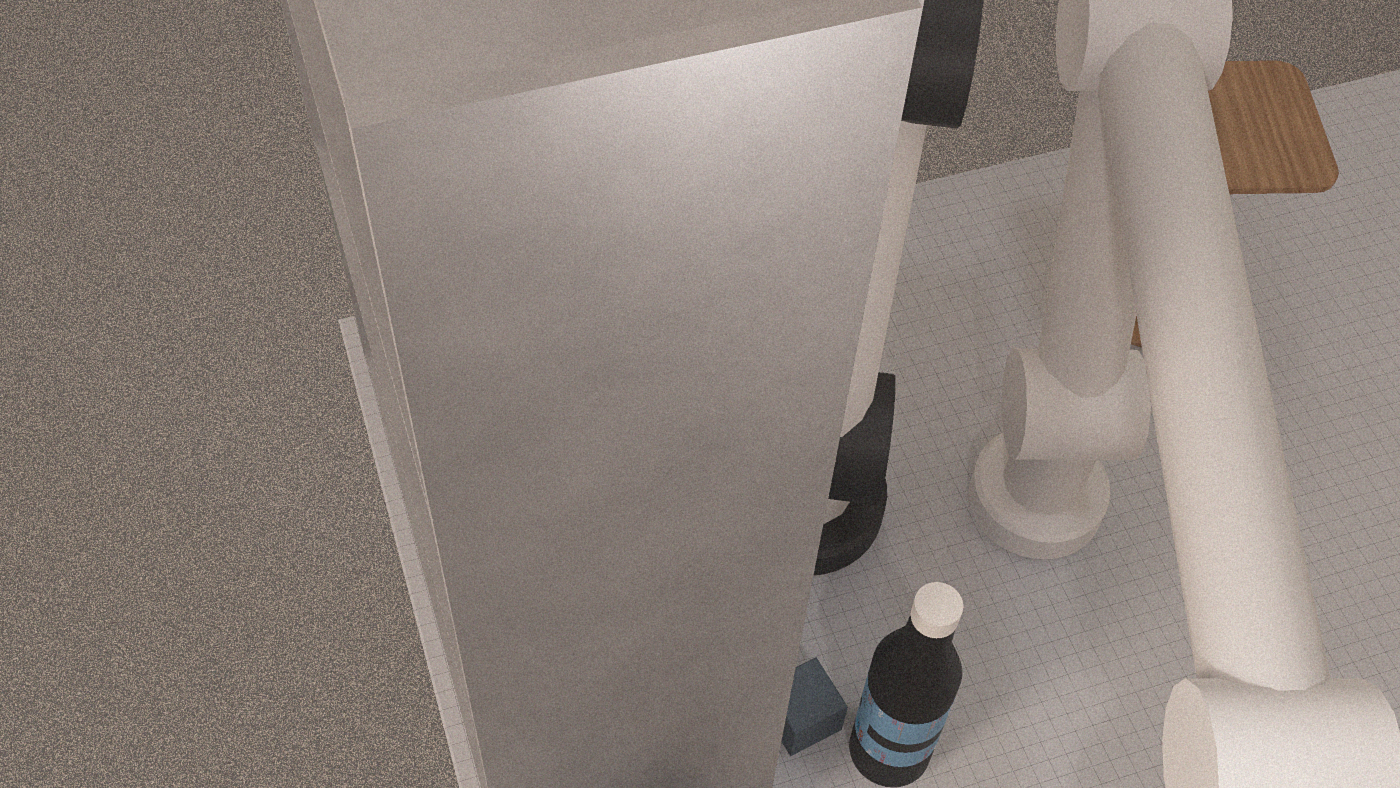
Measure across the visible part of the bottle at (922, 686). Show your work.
Real size: about 5.8 cm
Edges: (868, 671), (954, 696)
Apparent size = sqrt((954 - 868)^2 + (696 - 671)^2) = 90 px
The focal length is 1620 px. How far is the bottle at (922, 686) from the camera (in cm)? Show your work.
Distance from the camera = focal length * real size / apparent size = 1620 * 5.8 / 90 = 104.4 cm
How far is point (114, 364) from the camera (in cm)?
248.0
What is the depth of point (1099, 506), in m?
1.263
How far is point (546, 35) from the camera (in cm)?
49.5
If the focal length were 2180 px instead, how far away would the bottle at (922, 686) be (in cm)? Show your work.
Distance from the camera = focal length * real size / apparent size = 2180 * 5.8 / 90 = 140.5 cm
